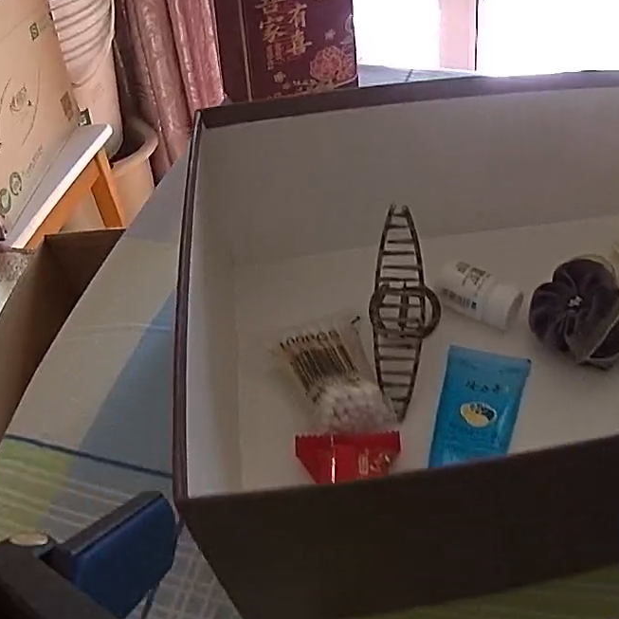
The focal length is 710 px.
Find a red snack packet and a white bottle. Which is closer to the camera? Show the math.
Red snack packet: at (332, 459), depth ≈ 33.5 cm
White bottle: at (464, 287), depth ≈ 40.3 cm
Compare the depths: 33.5 < 40.3
Answer: red snack packet
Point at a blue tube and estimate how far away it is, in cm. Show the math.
Location: (480, 394)
Edges: (438, 404), (515, 419)
Size in pixels = √((515 - 438)² + (419 - 404)²) = 78 px
Real size ≈ 4.0 cm
Depth = focal length × real size / size in pixels = 710 × 4.0 / 78 = 36.4 cm
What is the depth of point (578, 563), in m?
0.298
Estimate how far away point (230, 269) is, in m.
0.433
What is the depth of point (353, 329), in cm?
39.6
